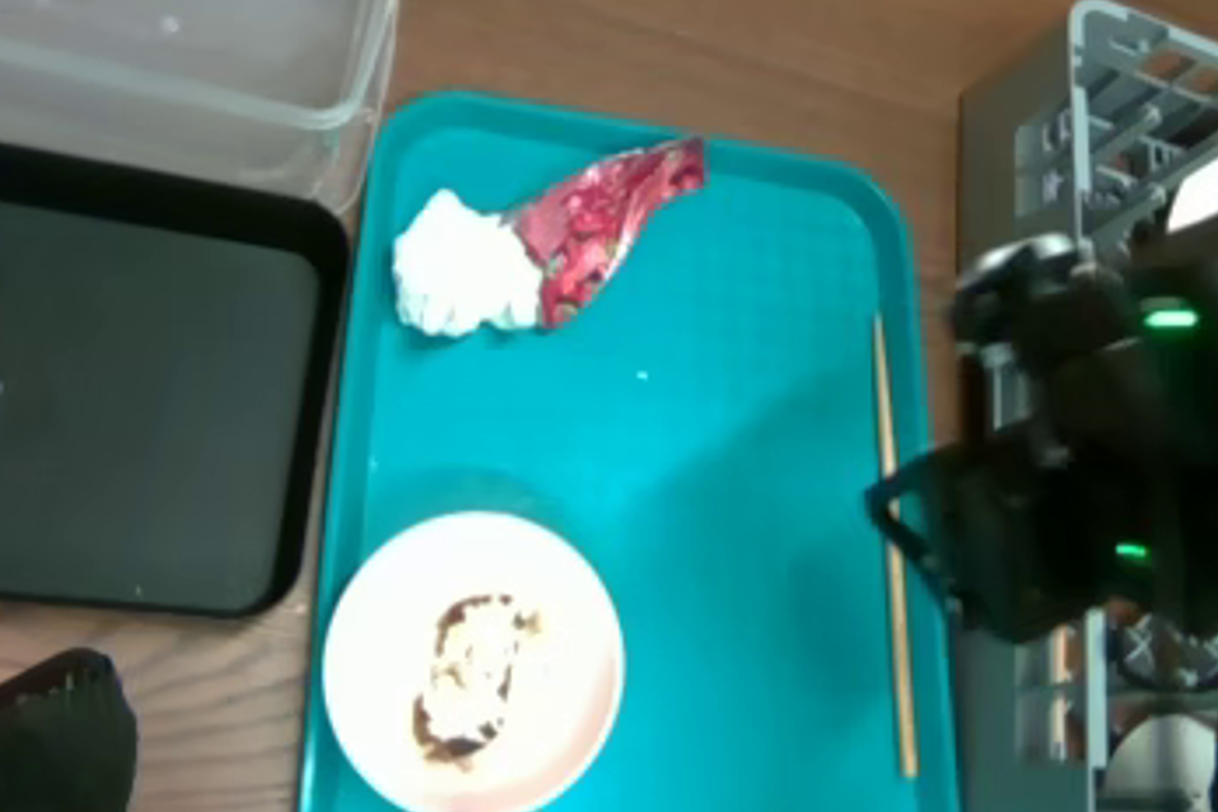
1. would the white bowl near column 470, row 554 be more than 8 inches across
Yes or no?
No.
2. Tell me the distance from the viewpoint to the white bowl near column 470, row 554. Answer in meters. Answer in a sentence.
From where the picture was taken, the white bowl near column 470, row 554 is about 0.490 meters away.
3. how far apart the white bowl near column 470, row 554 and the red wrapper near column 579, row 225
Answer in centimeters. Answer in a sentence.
The 3D distance between the white bowl near column 470, row 554 and the red wrapper near column 579, row 225 comes to 16.5 centimeters.
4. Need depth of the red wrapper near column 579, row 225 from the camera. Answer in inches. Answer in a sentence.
The red wrapper near column 579, row 225 has a depth from the camera of 21.8 inches.
